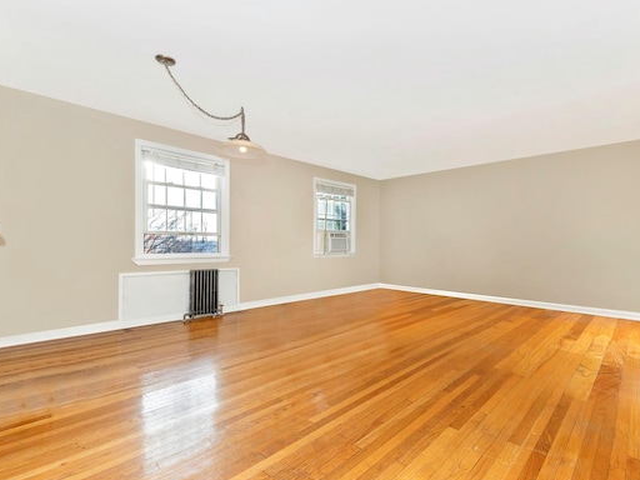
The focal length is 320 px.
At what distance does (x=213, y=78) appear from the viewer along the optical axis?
125 inches

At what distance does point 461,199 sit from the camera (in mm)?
6303

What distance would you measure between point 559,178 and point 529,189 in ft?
1.57

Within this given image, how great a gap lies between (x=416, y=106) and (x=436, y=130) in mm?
916

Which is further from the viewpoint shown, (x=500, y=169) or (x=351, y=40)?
(x=500, y=169)

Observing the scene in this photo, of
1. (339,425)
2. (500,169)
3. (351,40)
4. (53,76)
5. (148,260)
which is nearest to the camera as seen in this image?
(339,425)

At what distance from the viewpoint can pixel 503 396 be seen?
2229 mm

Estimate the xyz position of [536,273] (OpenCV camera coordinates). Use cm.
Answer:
(381, 58, 525)

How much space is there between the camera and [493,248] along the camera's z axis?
5.82 metres

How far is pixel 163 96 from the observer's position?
145 inches

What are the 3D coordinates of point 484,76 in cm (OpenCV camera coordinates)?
(154, -151, 283)

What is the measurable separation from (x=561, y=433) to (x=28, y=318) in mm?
4988

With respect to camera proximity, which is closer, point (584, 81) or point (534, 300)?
point (584, 81)

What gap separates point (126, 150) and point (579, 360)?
5.67 metres

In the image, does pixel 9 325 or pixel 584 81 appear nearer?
pixel 584 81

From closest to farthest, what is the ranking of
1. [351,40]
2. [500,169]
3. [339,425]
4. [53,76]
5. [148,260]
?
[339,425] → [351,40] → [53,76] → [148,260] → [500,169]

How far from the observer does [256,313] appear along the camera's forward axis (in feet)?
17.1

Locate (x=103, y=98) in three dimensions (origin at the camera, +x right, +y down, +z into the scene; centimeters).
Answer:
(-236, -157, 383)

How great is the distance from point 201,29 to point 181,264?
3289mm

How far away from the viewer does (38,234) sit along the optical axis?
12.7 ft

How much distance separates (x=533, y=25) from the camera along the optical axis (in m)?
2.11

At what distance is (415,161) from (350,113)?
8.77 ft

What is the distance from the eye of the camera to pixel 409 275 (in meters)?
7.27
